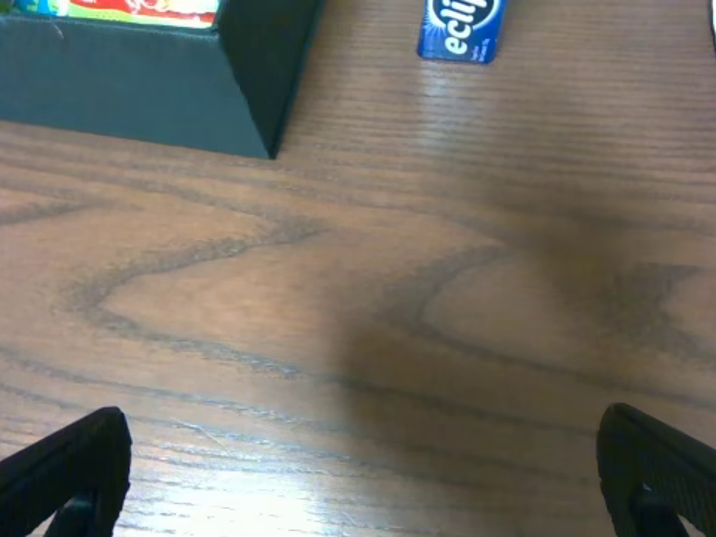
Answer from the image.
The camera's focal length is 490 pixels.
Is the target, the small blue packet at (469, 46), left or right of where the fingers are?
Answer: right
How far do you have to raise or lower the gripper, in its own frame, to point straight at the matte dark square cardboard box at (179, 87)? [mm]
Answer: 57 up
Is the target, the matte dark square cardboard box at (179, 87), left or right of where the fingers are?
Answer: left
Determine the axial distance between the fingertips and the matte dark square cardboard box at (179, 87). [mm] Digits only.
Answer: 129
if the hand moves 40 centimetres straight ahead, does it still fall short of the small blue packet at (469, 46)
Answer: no
